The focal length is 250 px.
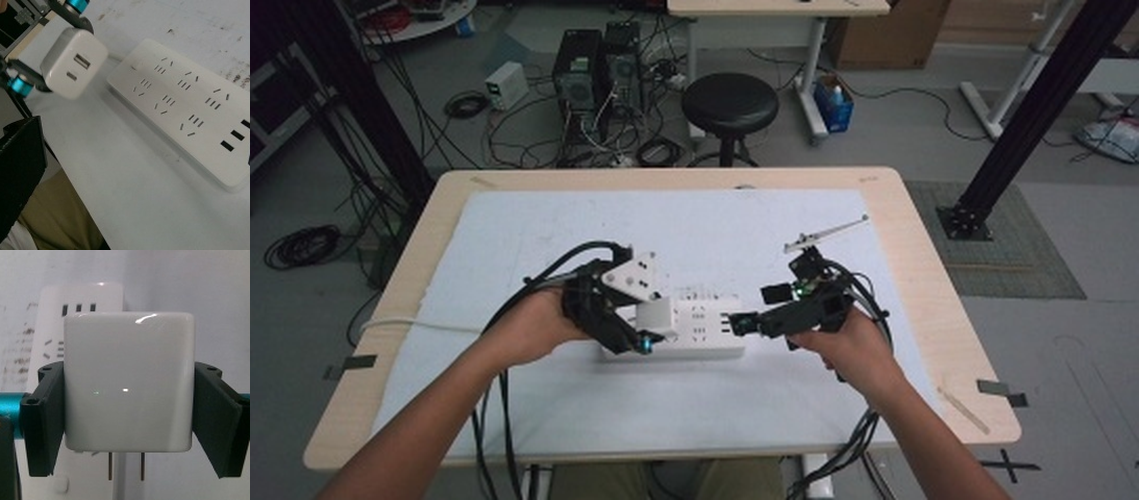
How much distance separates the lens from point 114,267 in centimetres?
28.5

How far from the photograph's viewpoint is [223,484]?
0.707 feet

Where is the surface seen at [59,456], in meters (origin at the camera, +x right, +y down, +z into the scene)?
(-0.055, 0.068, 0.204)

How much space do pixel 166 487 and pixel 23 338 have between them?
20.9cm

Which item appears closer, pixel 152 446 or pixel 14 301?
pixel 152 446

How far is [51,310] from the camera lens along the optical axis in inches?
9.63

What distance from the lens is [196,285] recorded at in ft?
0.884

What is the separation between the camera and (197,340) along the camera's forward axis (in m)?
0.253

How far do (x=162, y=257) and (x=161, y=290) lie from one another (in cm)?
4.2

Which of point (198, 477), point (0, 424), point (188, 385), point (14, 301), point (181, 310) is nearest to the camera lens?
point (0, 424)

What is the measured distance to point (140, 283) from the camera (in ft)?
0.906

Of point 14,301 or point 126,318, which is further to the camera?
point 14,301

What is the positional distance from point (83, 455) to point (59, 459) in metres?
0.021

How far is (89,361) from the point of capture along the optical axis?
8.6 cm

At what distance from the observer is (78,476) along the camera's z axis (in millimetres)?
199

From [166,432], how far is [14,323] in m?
0.246

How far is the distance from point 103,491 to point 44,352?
13.3 cm

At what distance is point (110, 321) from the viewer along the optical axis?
0.286ft

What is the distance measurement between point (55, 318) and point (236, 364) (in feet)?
0.583

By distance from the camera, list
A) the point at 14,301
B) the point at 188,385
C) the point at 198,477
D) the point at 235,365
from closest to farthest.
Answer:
the point at 188,385 < the point at 198,477 < the point at 235,365 < the point at 14,301

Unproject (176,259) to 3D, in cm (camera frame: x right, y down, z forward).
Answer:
(5.5, -12.5, 28.0)

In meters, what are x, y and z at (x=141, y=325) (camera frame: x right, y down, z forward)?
(0.006, -0.017, 0.089)

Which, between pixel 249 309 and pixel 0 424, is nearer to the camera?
pixel 0 424
